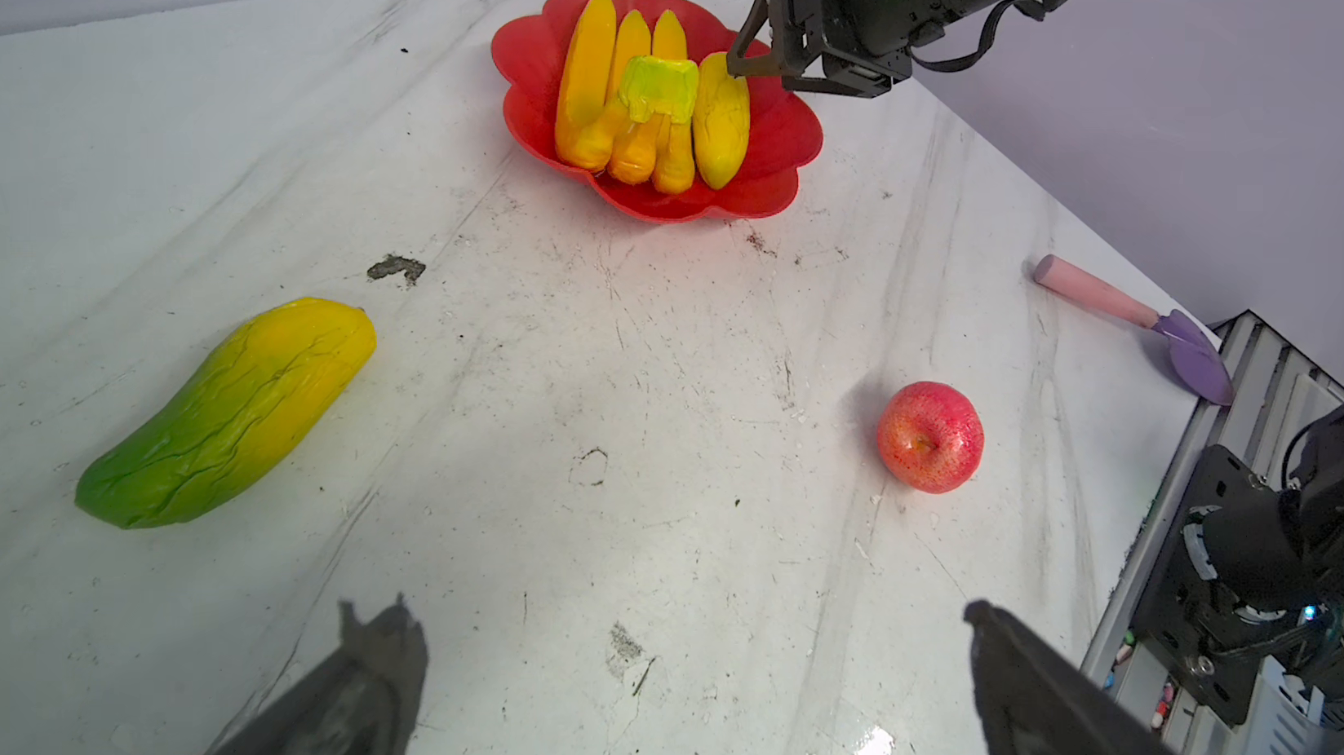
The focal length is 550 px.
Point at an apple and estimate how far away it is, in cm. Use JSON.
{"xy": [929, 425], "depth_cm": 32.5}
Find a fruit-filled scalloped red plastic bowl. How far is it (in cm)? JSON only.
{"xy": [532, 41], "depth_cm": 42.0}
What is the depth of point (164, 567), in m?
0.24
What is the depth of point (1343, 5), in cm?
44.4
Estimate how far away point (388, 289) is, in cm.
33.4
